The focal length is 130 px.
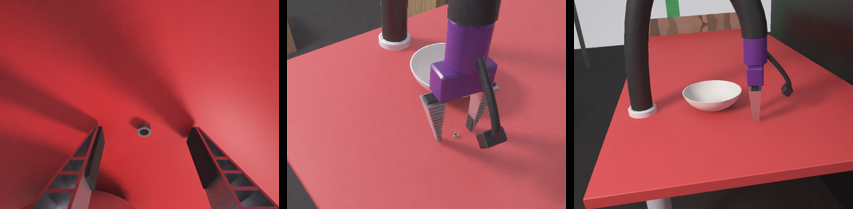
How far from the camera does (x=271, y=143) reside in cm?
11.5

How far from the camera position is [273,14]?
0.197ft

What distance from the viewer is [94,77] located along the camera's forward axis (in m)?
0.077

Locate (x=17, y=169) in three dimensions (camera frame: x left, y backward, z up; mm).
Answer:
(123, -134, -66)

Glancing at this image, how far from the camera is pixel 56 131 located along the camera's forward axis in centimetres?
10.2

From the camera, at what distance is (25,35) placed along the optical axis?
6.3cm

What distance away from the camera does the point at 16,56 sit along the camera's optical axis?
0.069 metres

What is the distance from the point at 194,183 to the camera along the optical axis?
6.25 inches

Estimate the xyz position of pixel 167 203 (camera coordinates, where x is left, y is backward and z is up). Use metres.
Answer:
(-0.041, -0.195, -0.145)

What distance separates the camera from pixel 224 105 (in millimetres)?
90

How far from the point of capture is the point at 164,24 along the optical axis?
6.2 cm
